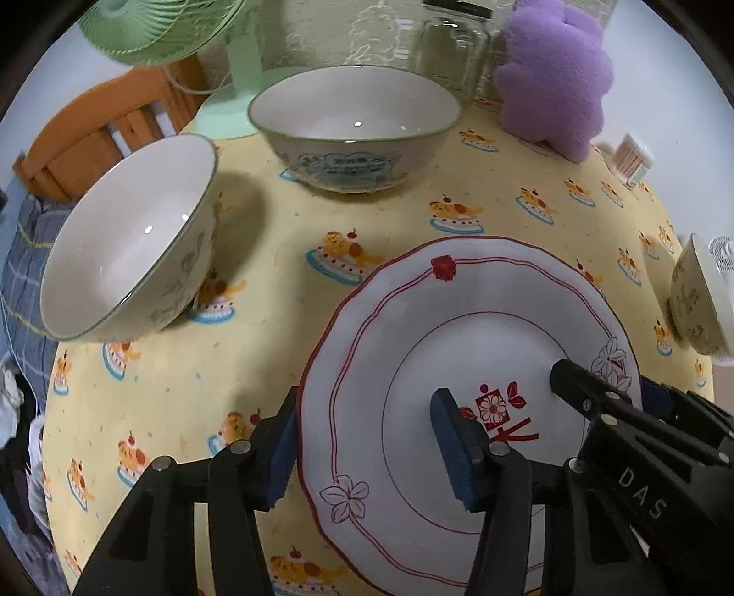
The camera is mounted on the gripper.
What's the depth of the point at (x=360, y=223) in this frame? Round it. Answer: That's 0.17 m.
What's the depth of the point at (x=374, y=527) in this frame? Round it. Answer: That's 0.09 m.
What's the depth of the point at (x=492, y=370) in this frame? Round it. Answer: That's 0.13 m.
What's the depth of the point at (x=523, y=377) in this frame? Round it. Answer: That's 0.13 m.
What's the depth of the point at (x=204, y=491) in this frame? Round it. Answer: That's 0.06 m.
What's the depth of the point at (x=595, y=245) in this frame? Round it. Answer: That's 0.18 m.
